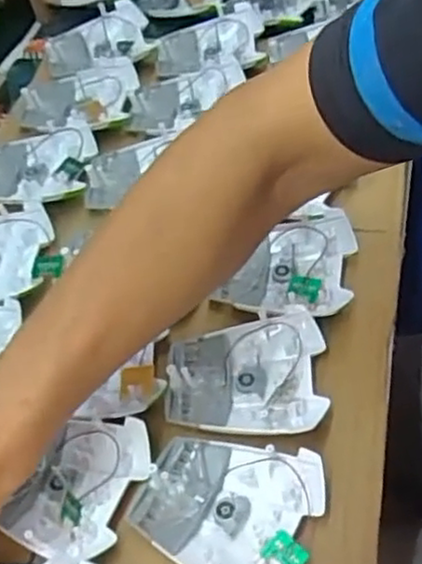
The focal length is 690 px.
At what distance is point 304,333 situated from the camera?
49.2 cm

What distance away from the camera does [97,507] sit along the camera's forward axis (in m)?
0.43

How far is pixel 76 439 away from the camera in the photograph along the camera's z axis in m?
0.46

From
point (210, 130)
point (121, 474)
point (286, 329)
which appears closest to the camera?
point (210, 130)

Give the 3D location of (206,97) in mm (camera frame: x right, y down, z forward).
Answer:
(-3, -174, 697)

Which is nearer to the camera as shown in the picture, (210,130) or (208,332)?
(210,130)

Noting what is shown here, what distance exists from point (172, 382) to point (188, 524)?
102 millimetres

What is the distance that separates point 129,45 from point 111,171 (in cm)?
19.7

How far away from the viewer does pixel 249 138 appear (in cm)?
37.4

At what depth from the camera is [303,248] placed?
560 millimetres

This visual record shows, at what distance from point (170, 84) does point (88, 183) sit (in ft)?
0.52

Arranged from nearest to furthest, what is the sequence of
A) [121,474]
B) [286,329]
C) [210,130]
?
[210,130]
[121,474]
[286,329]

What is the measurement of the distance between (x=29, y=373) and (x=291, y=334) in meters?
0.20

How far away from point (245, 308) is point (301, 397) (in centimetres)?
8.9

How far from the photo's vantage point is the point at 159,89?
716 mm

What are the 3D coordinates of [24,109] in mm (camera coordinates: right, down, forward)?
(-179, -163, 713)

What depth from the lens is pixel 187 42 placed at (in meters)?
0.77

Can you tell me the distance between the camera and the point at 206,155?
0.38 m

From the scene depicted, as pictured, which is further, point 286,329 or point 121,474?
point 286,329

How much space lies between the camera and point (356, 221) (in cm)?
56.5

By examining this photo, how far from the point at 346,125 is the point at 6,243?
0.34m

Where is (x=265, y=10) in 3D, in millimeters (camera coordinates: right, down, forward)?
(61, -289, 791)
